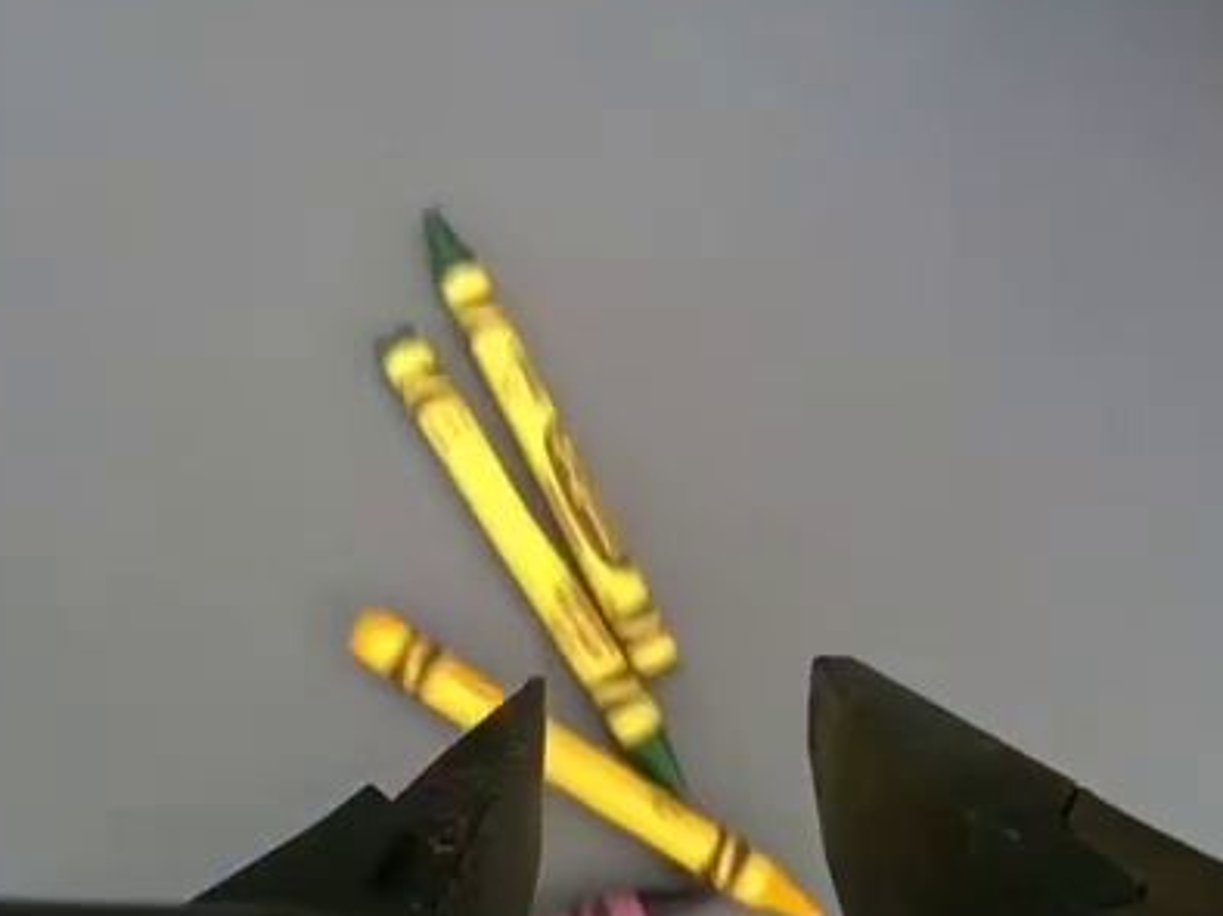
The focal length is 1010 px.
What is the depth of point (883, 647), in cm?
18.8
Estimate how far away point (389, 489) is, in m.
0.175
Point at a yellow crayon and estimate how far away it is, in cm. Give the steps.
Pixel: (523, 395)
Edge pixels: (426, 212), (660, 668)
Size in the image = √((660 - 426)² + (668 - 212)²) = 513 px
True size ≈ 9.2 cm
Distance = focal length · true size / size in the image = 1010 · 9.2 / 513 = 18.1 cm
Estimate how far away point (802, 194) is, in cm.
20.2
